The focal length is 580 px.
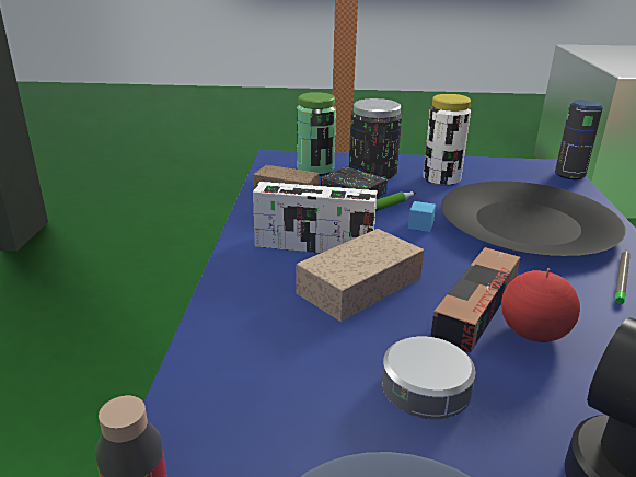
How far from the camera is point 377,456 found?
46.0 centimetres

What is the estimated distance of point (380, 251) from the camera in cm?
71.6

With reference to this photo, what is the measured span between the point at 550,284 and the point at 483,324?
8.0 centimetres

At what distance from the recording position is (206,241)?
2569 millimetres

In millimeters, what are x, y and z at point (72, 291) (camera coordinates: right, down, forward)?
(-941, 204, 2186)

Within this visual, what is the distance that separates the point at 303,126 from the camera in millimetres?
1012

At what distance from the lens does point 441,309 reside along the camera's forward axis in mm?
616

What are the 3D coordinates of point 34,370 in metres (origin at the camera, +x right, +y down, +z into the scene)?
(-0.890, 0.414, 1.785)

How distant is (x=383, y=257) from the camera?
701 mm

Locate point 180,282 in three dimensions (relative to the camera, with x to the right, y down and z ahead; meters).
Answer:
(-0.544, 0.175, 2.256)

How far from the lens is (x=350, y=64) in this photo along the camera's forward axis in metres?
2.505

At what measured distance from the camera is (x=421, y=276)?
74.7 cm

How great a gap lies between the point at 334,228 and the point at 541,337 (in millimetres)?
295

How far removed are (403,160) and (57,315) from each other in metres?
1.494

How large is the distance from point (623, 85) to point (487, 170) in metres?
1.866

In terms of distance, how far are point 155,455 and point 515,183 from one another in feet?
2.577

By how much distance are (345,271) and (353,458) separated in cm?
25.3

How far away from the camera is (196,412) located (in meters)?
0.525
